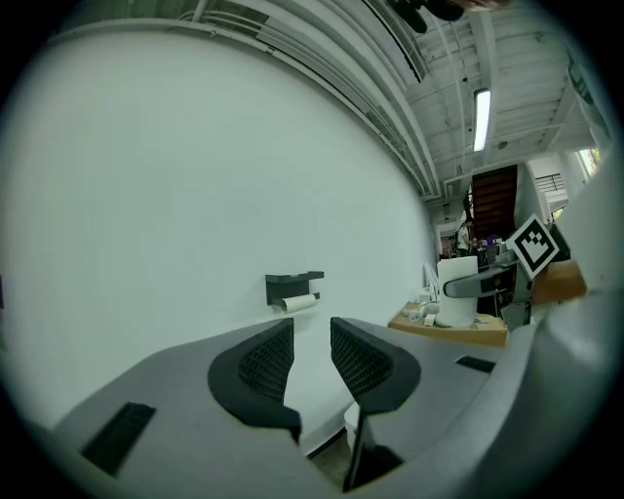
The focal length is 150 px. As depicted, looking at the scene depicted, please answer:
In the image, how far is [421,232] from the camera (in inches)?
93.34

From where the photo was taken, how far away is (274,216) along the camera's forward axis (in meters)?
0.514

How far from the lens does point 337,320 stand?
4.14 inches

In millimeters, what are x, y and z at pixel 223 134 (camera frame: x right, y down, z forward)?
(-325, -413, 410)

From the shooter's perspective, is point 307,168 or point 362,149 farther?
point 362,149

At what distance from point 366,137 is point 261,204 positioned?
143.9cm

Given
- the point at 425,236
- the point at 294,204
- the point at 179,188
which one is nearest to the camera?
the point at 179,188

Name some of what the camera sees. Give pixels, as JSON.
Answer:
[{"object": "holder", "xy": [294, 285]}]

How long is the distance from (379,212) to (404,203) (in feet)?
3.149

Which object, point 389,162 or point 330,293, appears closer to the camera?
point 330,293

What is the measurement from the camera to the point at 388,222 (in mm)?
1224

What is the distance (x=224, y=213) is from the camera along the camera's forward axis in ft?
1.333

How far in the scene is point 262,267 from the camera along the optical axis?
0.466m

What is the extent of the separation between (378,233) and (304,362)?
3.123 ft

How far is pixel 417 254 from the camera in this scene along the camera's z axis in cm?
190.8

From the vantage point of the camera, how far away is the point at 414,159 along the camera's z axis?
1.770 m

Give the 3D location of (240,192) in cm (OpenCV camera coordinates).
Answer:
(-23.9, -18.3, 44.2)

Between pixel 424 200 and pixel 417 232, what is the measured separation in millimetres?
1942
